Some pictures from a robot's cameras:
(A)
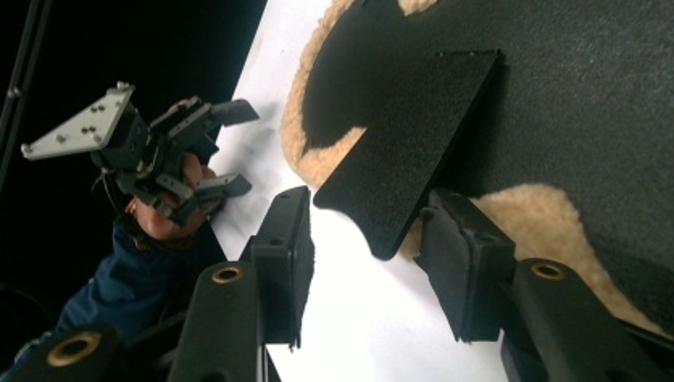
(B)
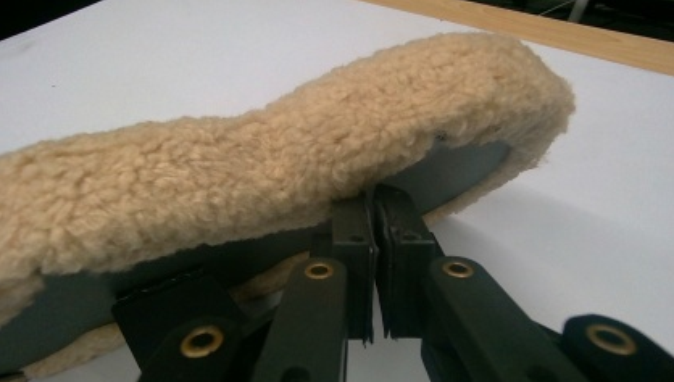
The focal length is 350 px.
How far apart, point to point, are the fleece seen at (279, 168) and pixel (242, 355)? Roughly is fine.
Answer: 5 cm
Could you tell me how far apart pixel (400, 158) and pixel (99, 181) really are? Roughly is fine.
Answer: 7 cm
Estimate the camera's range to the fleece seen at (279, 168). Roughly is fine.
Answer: 9 cm
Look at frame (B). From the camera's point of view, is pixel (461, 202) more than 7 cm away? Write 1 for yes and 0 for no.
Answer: 1
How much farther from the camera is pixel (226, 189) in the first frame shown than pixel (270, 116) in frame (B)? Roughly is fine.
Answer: 20 cm
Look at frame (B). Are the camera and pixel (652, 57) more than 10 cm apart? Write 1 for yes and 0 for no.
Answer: 1
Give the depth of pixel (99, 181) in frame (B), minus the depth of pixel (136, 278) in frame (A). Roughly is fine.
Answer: -31 cm
